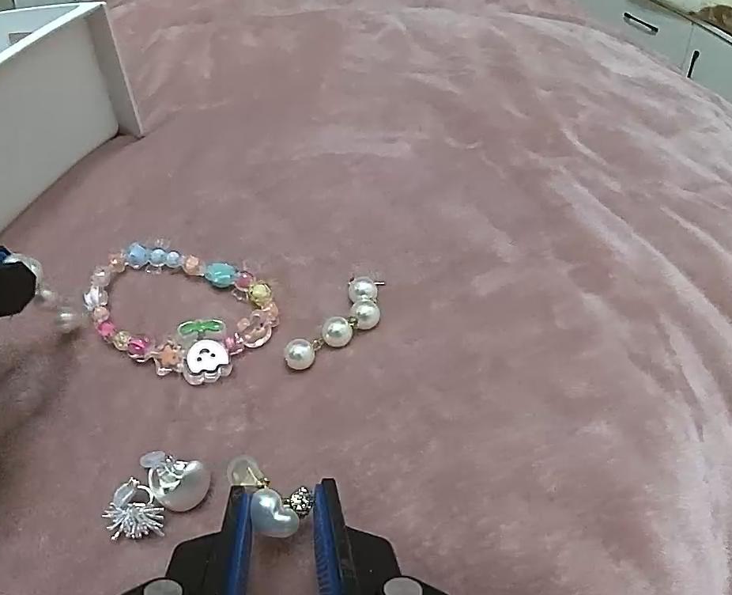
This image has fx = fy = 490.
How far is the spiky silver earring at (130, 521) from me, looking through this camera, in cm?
12.6 cm, roughly.
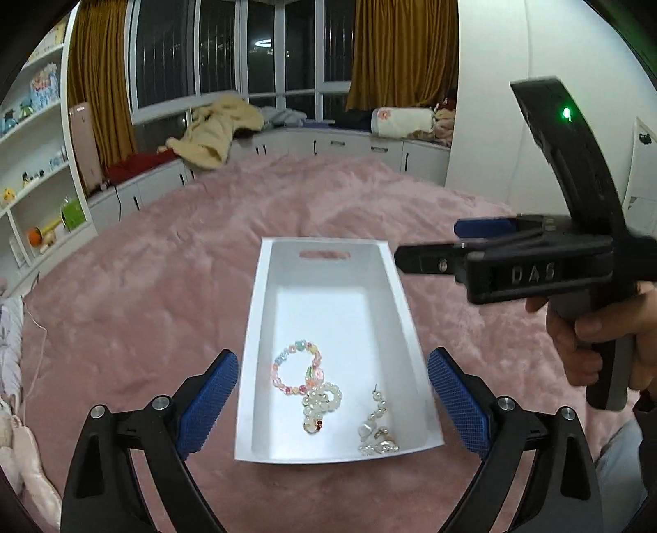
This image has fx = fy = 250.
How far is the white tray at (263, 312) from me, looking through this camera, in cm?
27.6 cm, roughly.
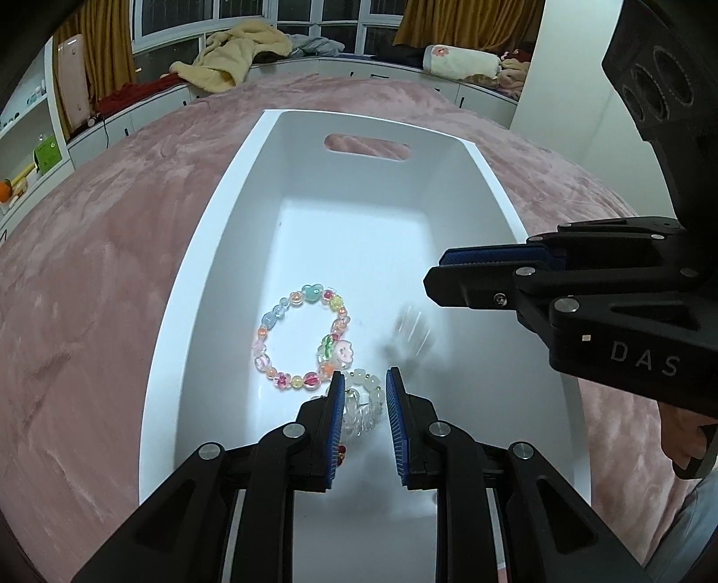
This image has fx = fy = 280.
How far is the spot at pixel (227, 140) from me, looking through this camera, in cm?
32.0 cm, roughly.
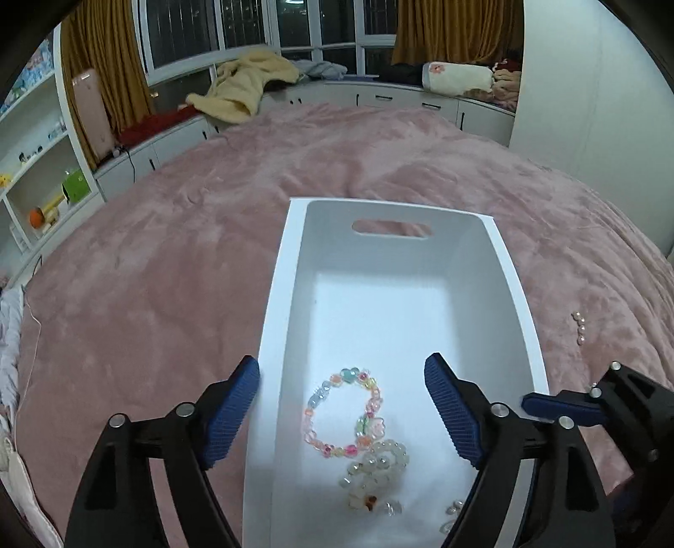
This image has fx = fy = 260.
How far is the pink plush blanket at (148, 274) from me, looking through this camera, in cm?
27.3 cm, roughly.
